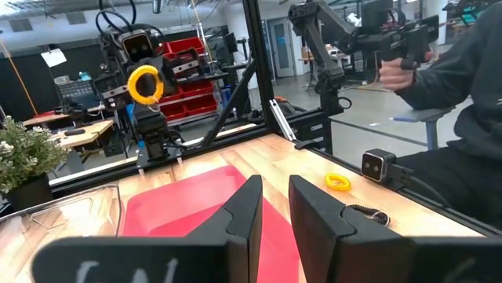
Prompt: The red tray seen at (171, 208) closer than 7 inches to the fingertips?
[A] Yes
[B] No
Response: B

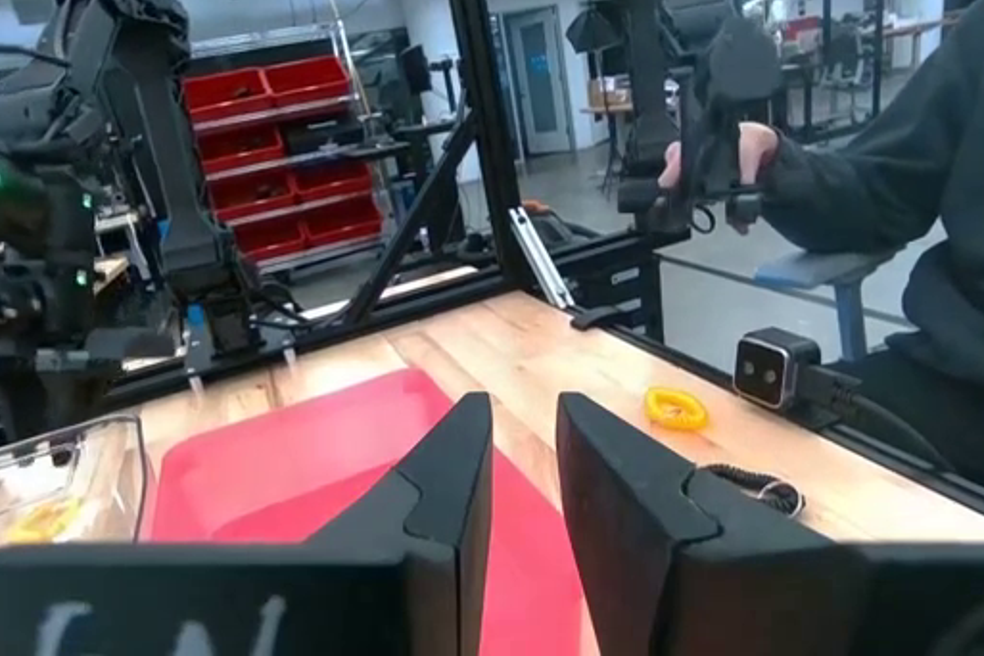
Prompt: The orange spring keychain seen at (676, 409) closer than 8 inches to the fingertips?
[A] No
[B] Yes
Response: A

